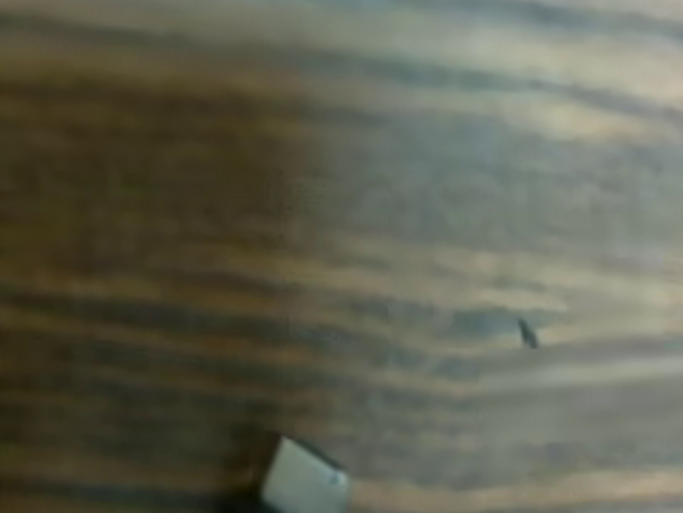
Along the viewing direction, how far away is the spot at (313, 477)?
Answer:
Around 9.5 cm.
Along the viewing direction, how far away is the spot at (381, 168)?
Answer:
Around 9.1 cm.
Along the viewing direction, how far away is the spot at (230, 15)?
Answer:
Around 8.5 cm.
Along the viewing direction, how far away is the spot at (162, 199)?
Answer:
Around 8.6 cm.
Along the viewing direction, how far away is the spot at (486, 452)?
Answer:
Around 9.9 cm.
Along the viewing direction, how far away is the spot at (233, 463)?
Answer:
Around 9.3 cm.
